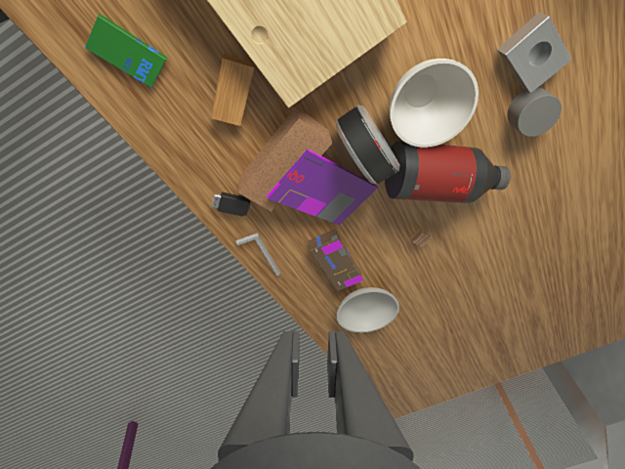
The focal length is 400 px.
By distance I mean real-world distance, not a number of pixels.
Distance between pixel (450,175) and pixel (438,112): 0.073 meters
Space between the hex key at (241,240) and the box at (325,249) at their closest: 0.059 meters
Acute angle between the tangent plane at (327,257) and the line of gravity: 90 deg
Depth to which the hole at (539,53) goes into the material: 0.015 meters
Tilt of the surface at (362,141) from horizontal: 39 deg
